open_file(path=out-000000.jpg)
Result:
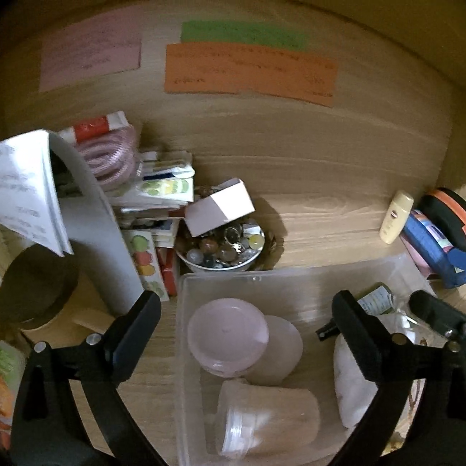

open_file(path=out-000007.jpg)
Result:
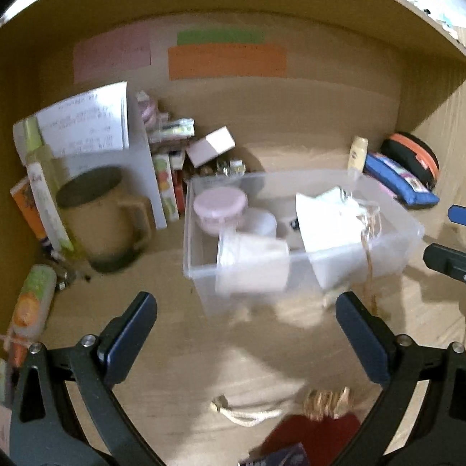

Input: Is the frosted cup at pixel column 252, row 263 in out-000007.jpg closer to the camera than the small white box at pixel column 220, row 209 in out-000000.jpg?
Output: Yes
